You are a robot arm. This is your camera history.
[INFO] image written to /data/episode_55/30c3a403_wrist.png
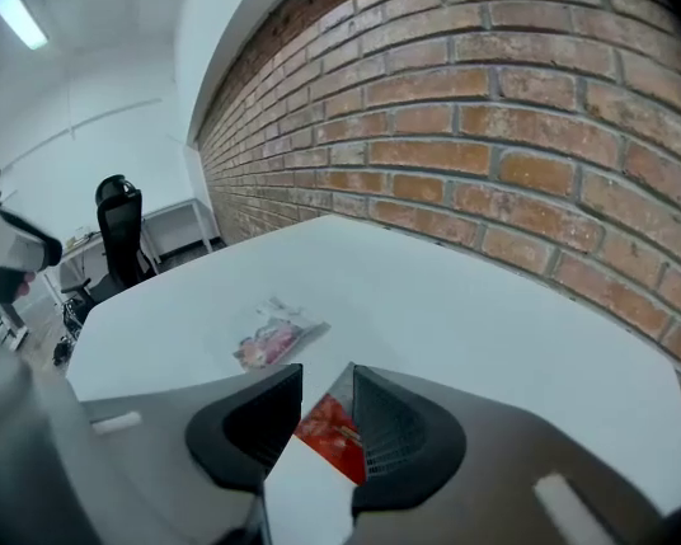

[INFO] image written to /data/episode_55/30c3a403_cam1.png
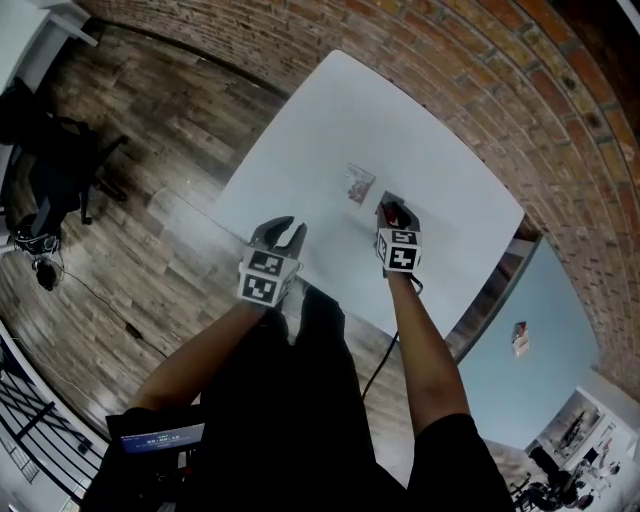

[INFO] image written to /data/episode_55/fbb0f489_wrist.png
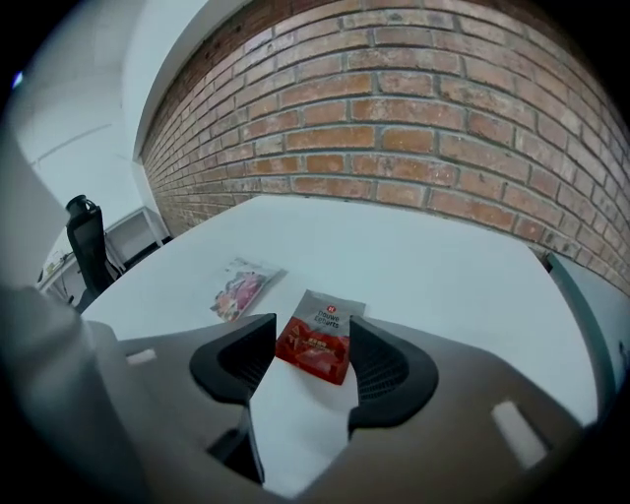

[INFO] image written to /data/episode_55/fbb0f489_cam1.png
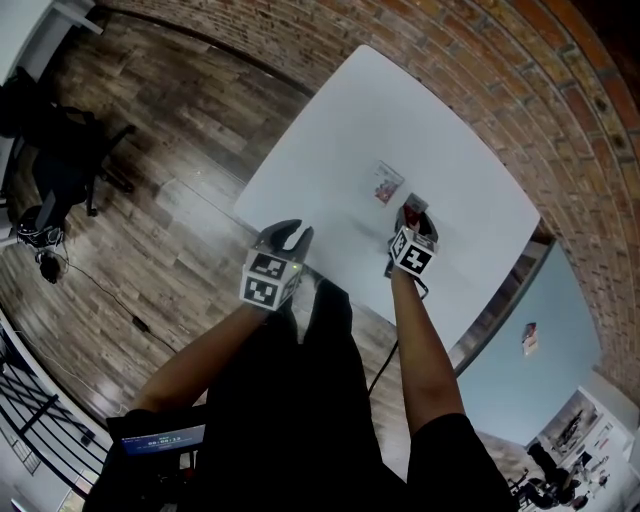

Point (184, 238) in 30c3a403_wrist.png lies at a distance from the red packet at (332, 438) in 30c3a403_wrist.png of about 2.926 metres.
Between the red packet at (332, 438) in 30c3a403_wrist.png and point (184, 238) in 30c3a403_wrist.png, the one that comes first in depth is the red packet at (332, 438) in 30c3a403_wrist.png.
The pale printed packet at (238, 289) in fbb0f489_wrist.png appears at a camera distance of 0.138 metres.
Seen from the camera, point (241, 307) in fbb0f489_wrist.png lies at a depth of 0.123 metres.
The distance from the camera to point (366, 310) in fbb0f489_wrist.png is 0.119 metres.
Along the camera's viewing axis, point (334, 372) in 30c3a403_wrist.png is 0.134 metres out.
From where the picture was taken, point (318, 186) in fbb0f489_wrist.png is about 0.368 metres away.
